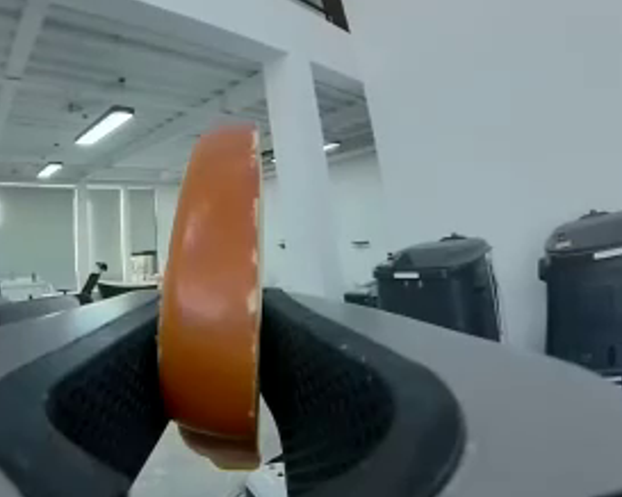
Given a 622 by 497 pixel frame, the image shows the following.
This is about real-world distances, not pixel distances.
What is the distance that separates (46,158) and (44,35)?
3.251 m

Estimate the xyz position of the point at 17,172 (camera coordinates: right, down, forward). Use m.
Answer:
(-4.568, -0.890, 4.142)

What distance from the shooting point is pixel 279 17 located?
5.970 feet

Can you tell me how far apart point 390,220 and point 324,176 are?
2.745 feet

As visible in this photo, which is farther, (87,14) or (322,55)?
(322,55)

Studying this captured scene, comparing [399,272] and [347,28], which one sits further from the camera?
[347,28]

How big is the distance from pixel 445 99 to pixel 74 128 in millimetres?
3675

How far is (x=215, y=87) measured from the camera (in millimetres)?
2769

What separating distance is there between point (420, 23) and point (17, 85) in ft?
9.795

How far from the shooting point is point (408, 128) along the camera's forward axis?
2.480 m

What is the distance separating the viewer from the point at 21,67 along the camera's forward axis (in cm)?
138.4

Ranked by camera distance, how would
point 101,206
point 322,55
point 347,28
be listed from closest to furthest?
point 322,55 → point 347,28 → point 101,206

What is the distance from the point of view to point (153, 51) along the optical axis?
1.901m

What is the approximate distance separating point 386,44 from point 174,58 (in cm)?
166.5

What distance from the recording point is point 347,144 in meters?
5.100

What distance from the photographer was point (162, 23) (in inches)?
51.55

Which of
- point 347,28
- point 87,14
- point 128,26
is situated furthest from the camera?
point 347,28

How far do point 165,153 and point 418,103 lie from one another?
379.0cm

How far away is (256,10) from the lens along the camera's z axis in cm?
166.2

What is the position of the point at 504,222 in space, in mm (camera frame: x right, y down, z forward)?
(1247, -107, 2238)

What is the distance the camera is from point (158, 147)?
14.245ft

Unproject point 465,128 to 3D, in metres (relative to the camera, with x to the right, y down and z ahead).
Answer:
(1.076, -0.737, 2.248)
